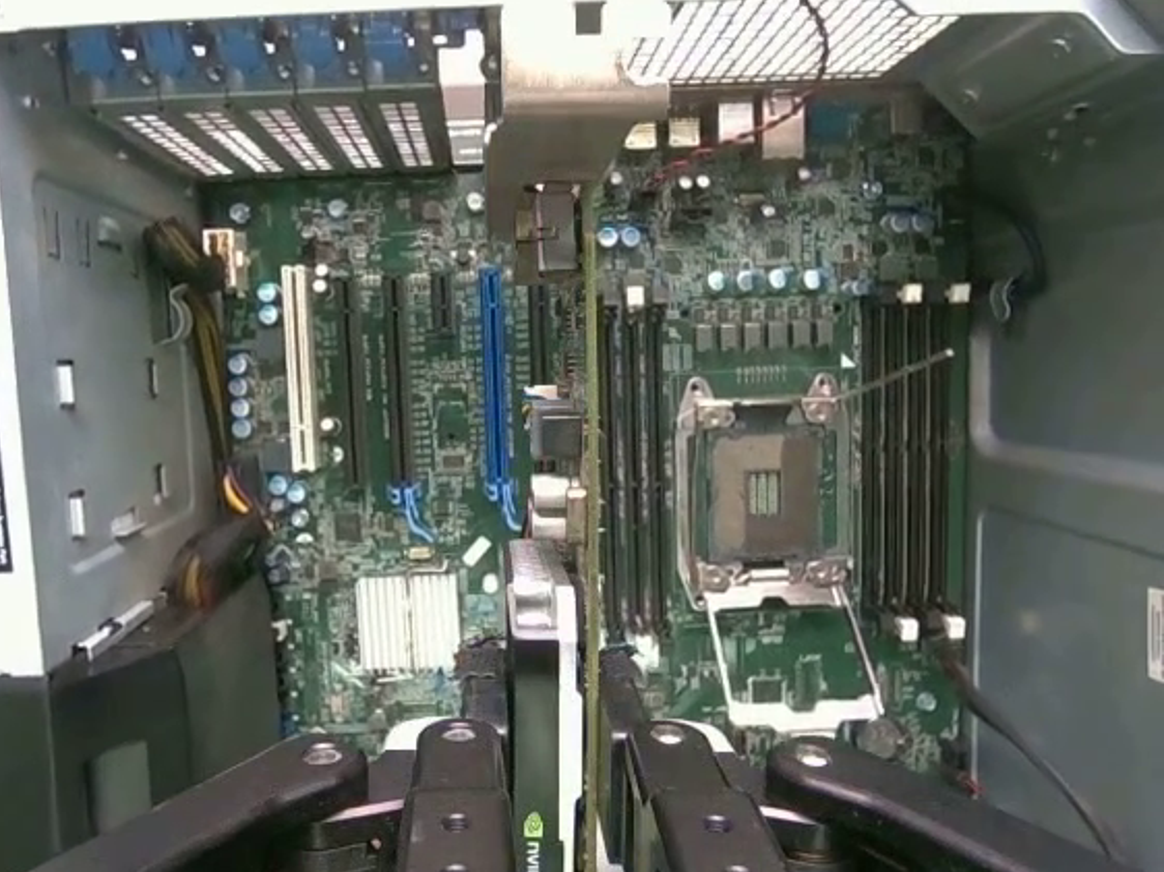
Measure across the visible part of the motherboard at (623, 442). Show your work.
True size ≈ 31.7 cm
Opposite edges: (236, 453), (963, 433)
Apparent size = sqrt((963 - 236)^2 + (453 - 433)^2) = 727 px
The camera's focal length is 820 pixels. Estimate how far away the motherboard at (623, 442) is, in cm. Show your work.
Distance from the camera = focal length * true size / apparent size = 820 * 31.7 / 727 = 35.8 cm
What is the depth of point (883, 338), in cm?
35.1
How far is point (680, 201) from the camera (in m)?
0.346
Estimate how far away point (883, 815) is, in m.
0.089
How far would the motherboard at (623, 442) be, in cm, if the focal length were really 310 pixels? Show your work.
Distance from the camera = focal length * true size / apparent size = 310 * 31.7 / 727 = 13.5 cm
